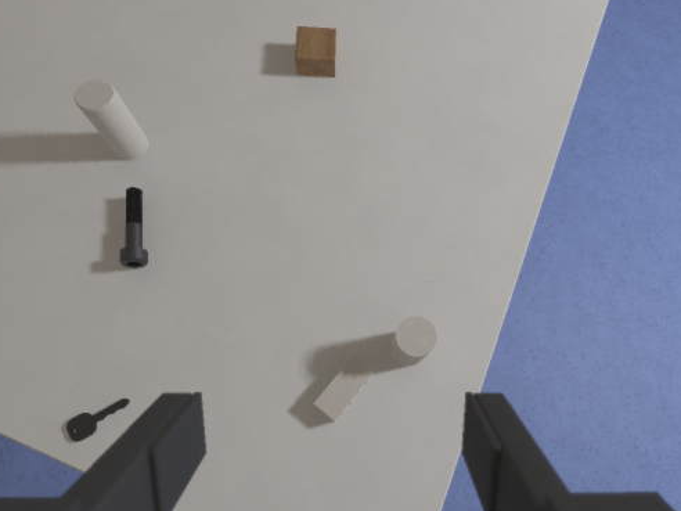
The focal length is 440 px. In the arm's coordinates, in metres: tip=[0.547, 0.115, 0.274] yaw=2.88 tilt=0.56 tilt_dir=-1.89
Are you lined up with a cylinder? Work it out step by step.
Cylinder: at (413, 341)
Going straight down, the gripper lands at: (341, 433)
Error right in the image ≈ 0.062 m
Error up in the image ≈ 0.079 m
Image right, in the arm's axes = (cos(yaw), sin(yaw)) = (cos(2.88), sin(2.88)) = (-0.966, 0.259)
Image up, in the arm's axes = (-sin(yaw), cos(yaw)) = (-0.259, -0.966)
Move = error right * image right + error up * image up = 0.062 * (-0.966, 0.259) + 0.079 * (-0.259, -0.966) = (-0.080, -0.060) m
Target = tip + move = (0.547, 0.115) + (-0.080, -0.060) = (0.467, 0.055) m
Length of the move = sqrt((-0.080)^2 + (-0.060)^2) = 0.100 m
Lined up (within 0.02 m)? 0.100 >= 0.02, so no
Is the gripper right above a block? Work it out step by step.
Block: at (343, 388)
Going straight down, the gripper lands at: (341, 433)
Error right in the image ≈ 0.001 m
Error up in the image ≈ 0.041 m
Image right, in the arm's axes = (cos(yaw), sin(yaw)) = (cos(2.88), sin(2.88)) = (-0.966, 0.259)
Image up, in the arm's axes = (-sin(yaw), cos(yaw)) = (-0.259, -0.966)
Move = error right * image right + error up * image up = 0.001 * (-0.966, 0.259) + 0.041 * (-0.259, -0.966) = (-0.012, -0.039) m
Target = tip + move = (0.547, 0.115) + (-0.012, -0.039) = (0.535, 0.076) m
Length of the move = sqrt((-0.012)^2 + (-0.039)^2) = 0.041 m
Lined up (within 0.02 m)? 0.041 >= 0.02, so no
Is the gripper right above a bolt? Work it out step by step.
Bolt: at (134, 231)
Going straight down, the gripper lands at: (341, 433)
Error right in the image ≈ -0.212 m
Error up in the image ≈ 0.194 m
Image right, in the arm's axes = (cos(yaw), sin(yaw)) = (cos(2.88), sin(2.88)) = (-0.966, 0.259)
Image up, in the arm's axes = (-sin(yaw), cos(yaw)) = (-0.259, -0.966)
Move = error right * image right + error up * image up = -0.212 * (-0.966, 0.259) + 0.194 * (-0.259, -0.966) = (0.155, -0.242) m
Target = tip + move = (0.547, 0.115) + (0.155, -0.242) = (0.702, -0.127) m
Length of the move = sqrt(0.155^2 + (-0.242)^2) = 0.287 m
Lined up (within 0.02 m)? 0.287 >= 0.02, so no
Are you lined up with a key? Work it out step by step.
Key: at (90, 421)
Going straight down, the gripper lands at: (341, 433)
Error right in the image ≈ -0.228 m
Error up in the image ≈ 0.011 m
Image right, in the arm's axes = (cos(yaw), sin(yaw)) = (cos(2.88), sin(2.88)) = (-0.966, 0.259)
Image up, in the arm's axes = (-sin(yaw), cos(yaw)) = (-0.259, -0.966)
Move = error right * image right + error up * image up = -0.228 * (-0.966, 0.259) + 0.011 * (-0.259, -0.966) = (0.217, -0.070) m
Target = tip + move = (0.547, 0.115) + (0.217, -0.070) = (0.764, 0.045) m
Length of the move = sqrt(0.217^2 + (-0.070)^2) = 0.228 m
Lined up (within 0.02 m)? 0.228 >= 0.02, so no
